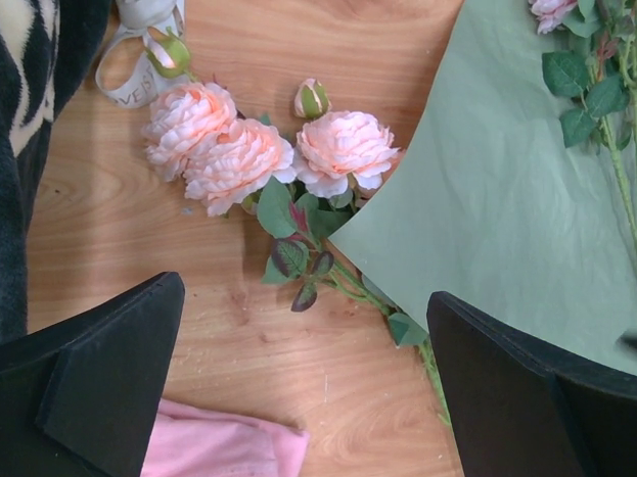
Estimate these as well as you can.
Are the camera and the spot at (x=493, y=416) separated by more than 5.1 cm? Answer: yes
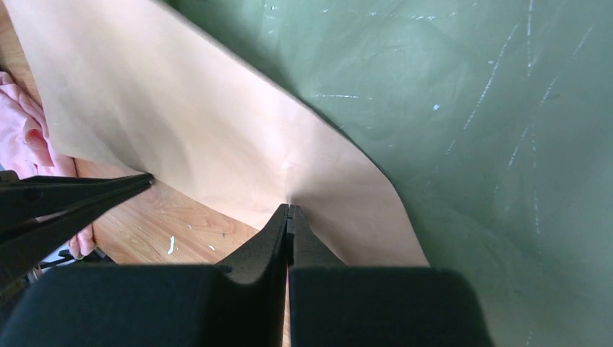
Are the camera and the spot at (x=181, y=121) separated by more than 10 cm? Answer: yes
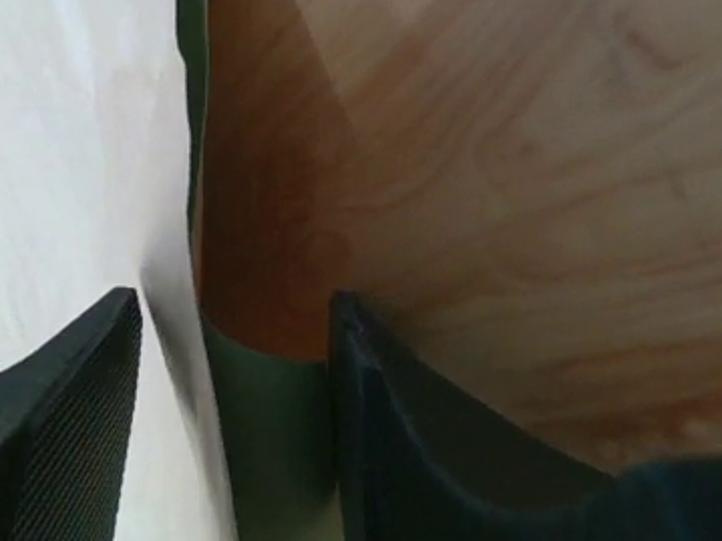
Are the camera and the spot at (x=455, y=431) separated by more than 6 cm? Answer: yes
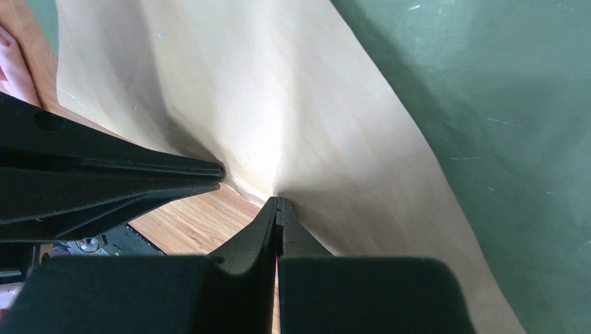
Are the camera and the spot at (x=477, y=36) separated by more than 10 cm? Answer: no
